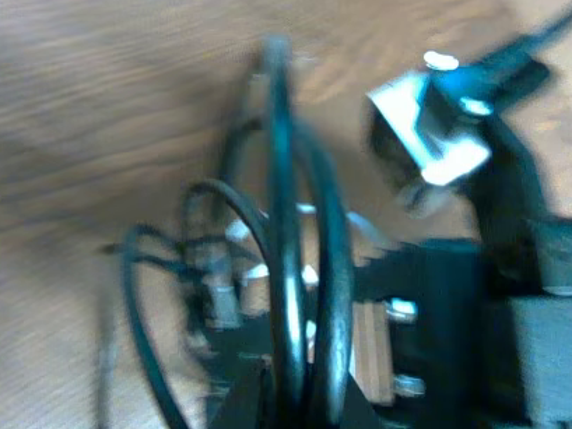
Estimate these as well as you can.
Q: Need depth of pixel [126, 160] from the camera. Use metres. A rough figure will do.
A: Close to 0.34 m.
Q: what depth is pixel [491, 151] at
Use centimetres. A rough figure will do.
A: 15 cm.
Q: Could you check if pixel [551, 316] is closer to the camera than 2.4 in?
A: No.
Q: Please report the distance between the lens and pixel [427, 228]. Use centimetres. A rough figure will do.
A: The camera is 47 cm from pixel [427, 228].
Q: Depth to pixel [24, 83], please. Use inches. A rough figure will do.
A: Estimated at 13 in.
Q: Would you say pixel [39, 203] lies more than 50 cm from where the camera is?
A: No.
